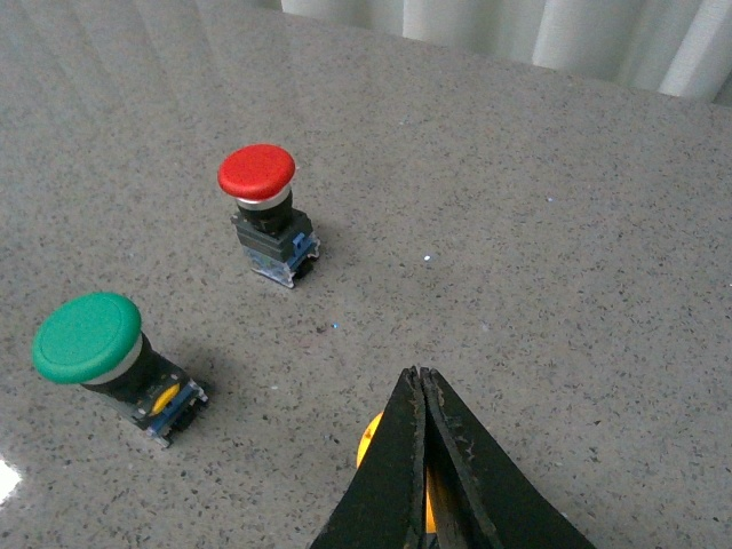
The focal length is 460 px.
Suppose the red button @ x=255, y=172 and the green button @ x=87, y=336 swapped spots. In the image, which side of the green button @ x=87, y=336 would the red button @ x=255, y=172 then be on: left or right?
left

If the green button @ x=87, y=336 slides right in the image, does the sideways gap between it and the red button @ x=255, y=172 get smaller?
yes

